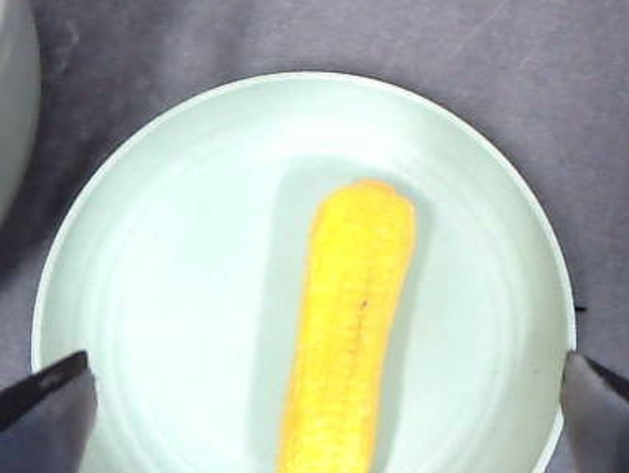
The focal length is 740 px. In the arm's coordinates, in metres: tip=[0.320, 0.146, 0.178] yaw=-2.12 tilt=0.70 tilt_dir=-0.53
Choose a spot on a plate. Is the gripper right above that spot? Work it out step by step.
Plate: pixel (170, 248)
Spot straight below the gripper: (329, 421)
Error right in the image ~ -0.066 m
Error up in the image ~ 0.070 m
Image right, in the arm's axes = (cos(yaw), sin(yaw)) = (cos(-2.12), sin(-2.12)) = (-0.522, -0.853)
Image up, in the arm's axes = (-sin(yaw), cos(yaw)) = (0.853, -0.522)
Move = error right * image right + error up * image up = -0.066 * (-0.522, -0.853) + 0.070 * (0.853, -0.522) = (0.094, 0.020) m
Target = tip + move = (0.320, 0.146) + (0.094, 0.020) = (0.414, 0.166) m
Distance to move = sqrt(0.094**2 + 0.020**2) = 0.096 m
Lined up (within 0.02 m)? 0.096 >= 0.02, so no
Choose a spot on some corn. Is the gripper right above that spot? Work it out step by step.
Corn: pixel (348, 361)
Spot straight below the gripper: (329, 421)
Error right in the image ~ 0.006 m
Error up in the image ~ 0.020 m
Image right, in the arm's axes = (cos(yaw), sin(yaw)) = (cos(-2.12), sin(-2.12)) = (-0.522, -0.853)
Image up, in the arm's axes = (-sin(yaw), cos(yaw)) = (0.853, -0.522)
Move = error right * image right + error up * image up = 0.006 * (-0.522, -0.853) + 0.020 * (0.853, -0.522) = (0.014, -0.016) m
Target = tip + move = (0.320, 0.146) + (0.014, -0.016) = (0.334, 0.130) m
Distance to move = sqrt(0.014**2 + (-0.016)**2) = 0.021 m
Lined up (within 0.02 m)? 0.021 >= 0.02, so no
